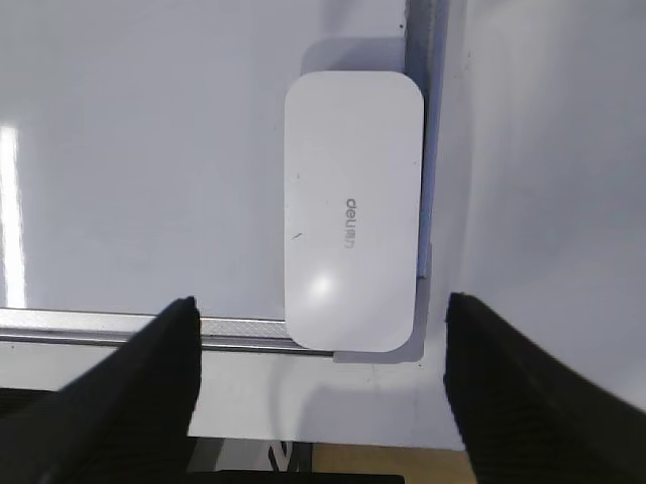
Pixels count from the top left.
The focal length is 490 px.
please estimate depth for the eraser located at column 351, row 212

About 22.2cm.

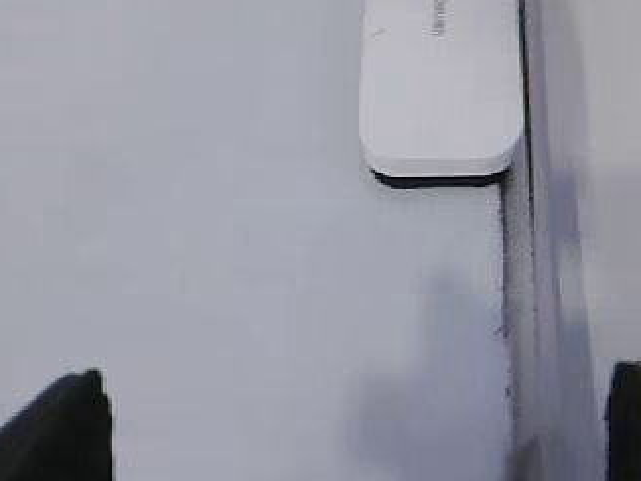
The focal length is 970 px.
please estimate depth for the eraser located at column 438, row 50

About 37.1cm.

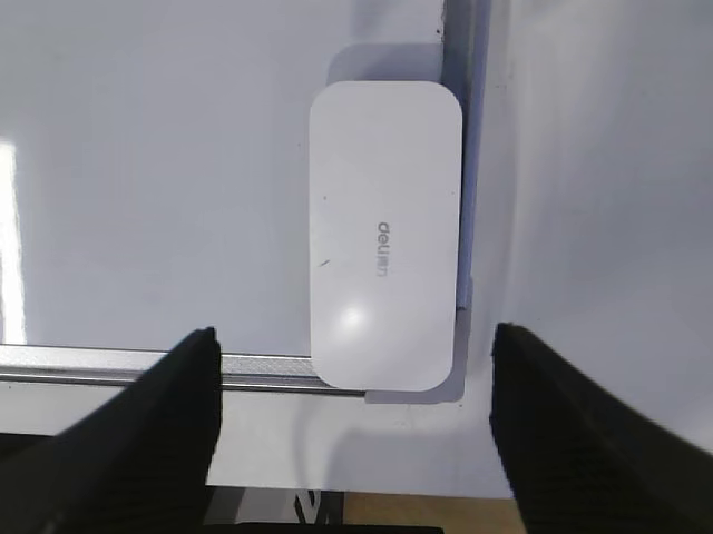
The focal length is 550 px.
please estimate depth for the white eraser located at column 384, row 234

About 22.2cm.

